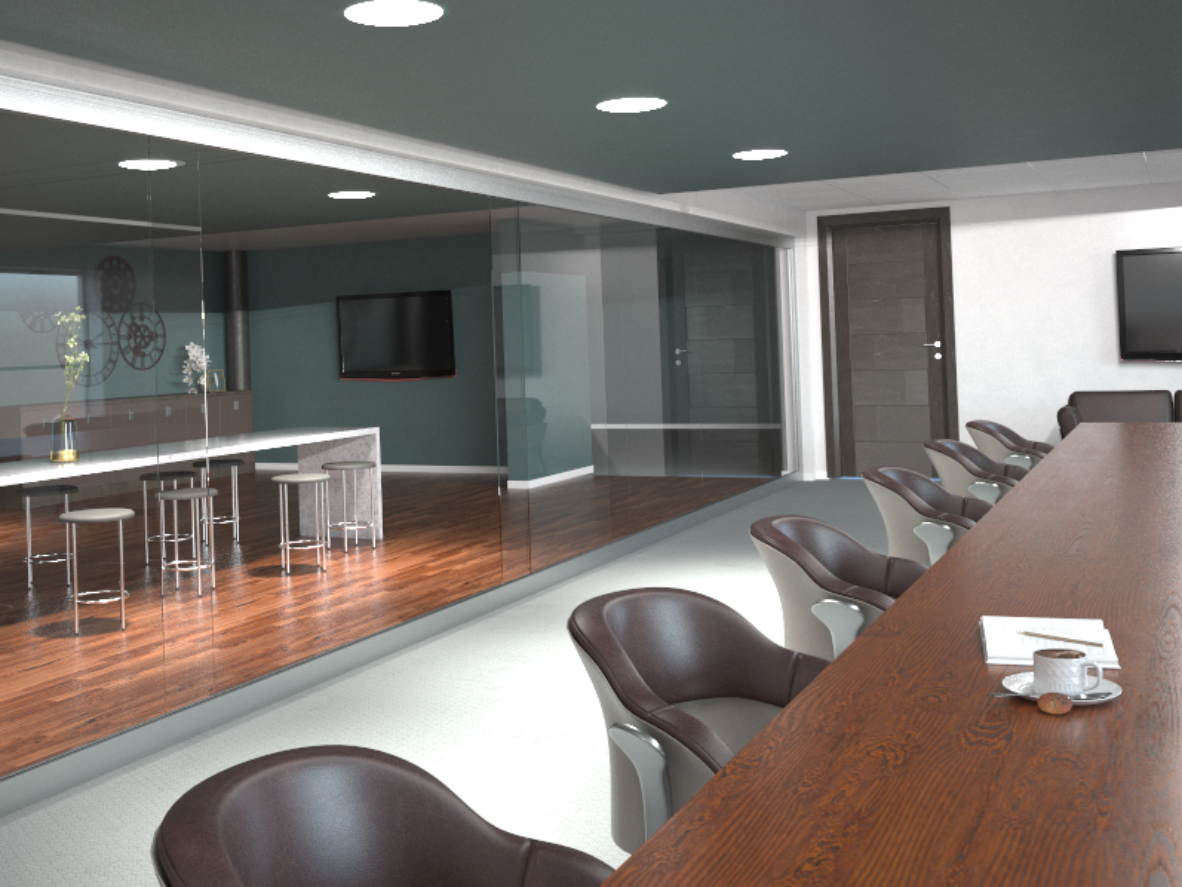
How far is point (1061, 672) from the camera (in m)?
1.719
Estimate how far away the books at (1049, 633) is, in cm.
203.0
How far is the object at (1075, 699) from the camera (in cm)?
170.2
